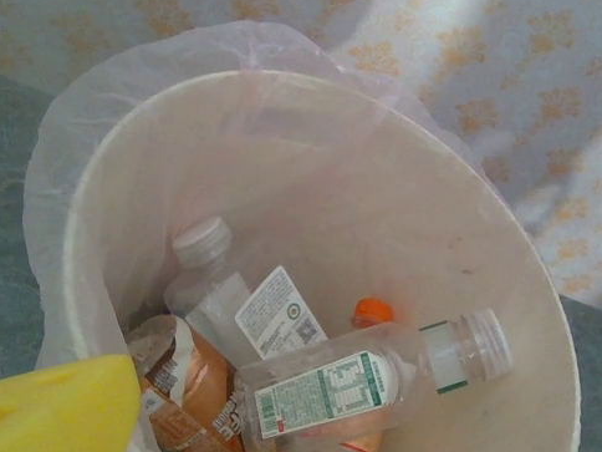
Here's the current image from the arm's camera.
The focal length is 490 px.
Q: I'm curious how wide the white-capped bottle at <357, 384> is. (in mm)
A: 58
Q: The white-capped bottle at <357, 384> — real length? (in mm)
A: 160
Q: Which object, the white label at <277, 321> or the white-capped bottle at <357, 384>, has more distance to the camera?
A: white label
